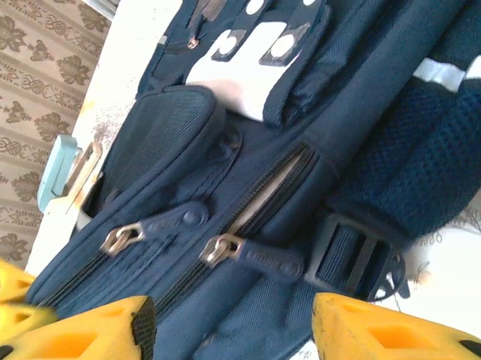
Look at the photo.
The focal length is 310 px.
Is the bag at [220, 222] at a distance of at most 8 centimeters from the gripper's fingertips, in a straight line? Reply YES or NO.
YES
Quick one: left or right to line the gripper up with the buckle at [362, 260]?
right
